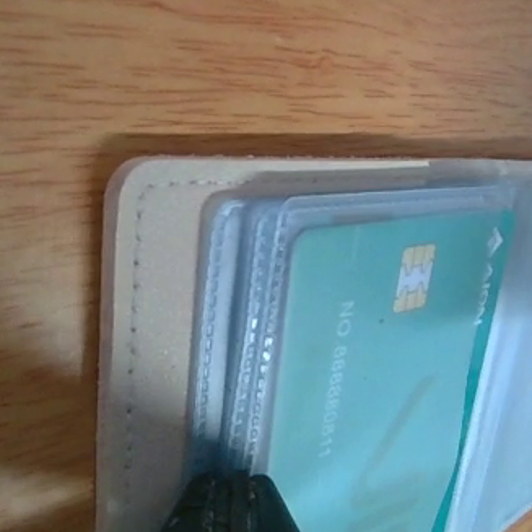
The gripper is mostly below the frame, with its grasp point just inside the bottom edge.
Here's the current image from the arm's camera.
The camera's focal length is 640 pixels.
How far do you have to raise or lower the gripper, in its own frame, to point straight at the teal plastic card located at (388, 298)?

up: 0.025 m

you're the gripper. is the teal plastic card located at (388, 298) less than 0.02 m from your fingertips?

no

